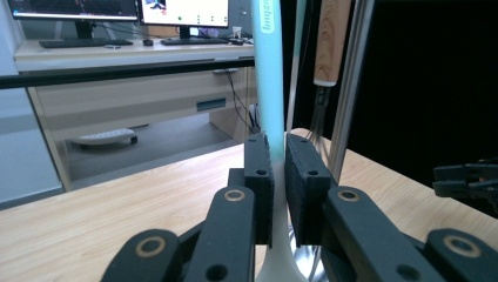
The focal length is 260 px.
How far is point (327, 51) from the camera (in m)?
0.207
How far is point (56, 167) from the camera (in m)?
1.317
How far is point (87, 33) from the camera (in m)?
1.554
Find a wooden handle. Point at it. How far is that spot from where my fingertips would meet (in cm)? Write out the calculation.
Where the fingertips would meet: pixel (271, 157), depth ~ 11.4 cm
Wooden handle: pixel (330, 41), depth ~ 20.4 cm
Ahead = object depth - fingertip depth = 20.4 - 11.4 = 9.0 cm
Right of the fingertips ~ 5.6 cm
Down from the fingertips ~ -8.7 cm
Total distance = sqrt(ahead**2 + right**2 + down**2) = sqrt(9.0**2 + 5.6**2 + (-8.7)**2) = 13.7 cm
